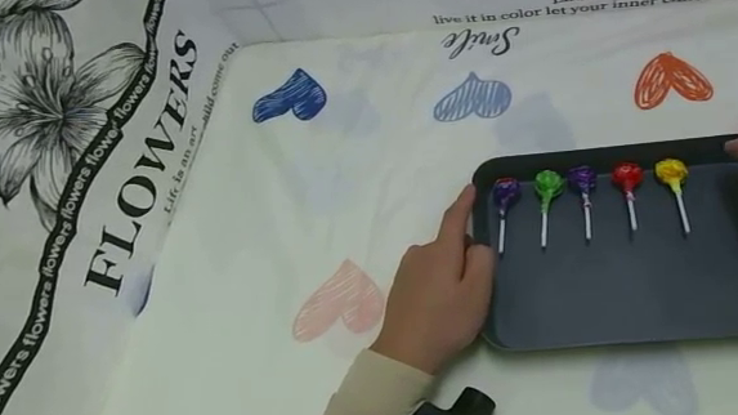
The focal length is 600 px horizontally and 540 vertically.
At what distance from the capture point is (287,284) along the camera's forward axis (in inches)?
22.46

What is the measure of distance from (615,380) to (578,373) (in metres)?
0.028

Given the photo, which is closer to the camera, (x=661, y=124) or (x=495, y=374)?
(x=495, y=374)

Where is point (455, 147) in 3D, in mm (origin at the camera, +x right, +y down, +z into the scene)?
(86, -66, 595)

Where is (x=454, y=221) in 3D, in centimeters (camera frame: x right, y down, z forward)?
(6.9, 1.3, 48.6)

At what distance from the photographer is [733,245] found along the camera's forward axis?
17.67 inches

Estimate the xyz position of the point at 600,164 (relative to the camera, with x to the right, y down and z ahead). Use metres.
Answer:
(0.211, -0.042, 0.527)

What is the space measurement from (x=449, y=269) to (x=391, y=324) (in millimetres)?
61

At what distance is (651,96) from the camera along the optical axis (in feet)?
1.825

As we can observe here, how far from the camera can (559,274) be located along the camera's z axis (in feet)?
1.634

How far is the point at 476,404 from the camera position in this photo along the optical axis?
450mm

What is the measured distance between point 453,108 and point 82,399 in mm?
417

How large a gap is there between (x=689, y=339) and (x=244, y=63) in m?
0.573

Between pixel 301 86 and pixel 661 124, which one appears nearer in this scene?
pixel 661 124

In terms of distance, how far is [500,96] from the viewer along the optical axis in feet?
2.000

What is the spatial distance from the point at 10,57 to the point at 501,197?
1.300 ft

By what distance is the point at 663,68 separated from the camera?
567 millimetres

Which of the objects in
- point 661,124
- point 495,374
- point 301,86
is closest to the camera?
point 495,374

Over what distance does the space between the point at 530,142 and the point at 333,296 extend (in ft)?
0.798

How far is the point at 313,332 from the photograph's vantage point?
0.541 metres

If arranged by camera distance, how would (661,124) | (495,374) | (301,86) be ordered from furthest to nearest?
(301,86)
(661,124)
(495,374)

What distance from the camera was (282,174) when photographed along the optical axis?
2.071 feet
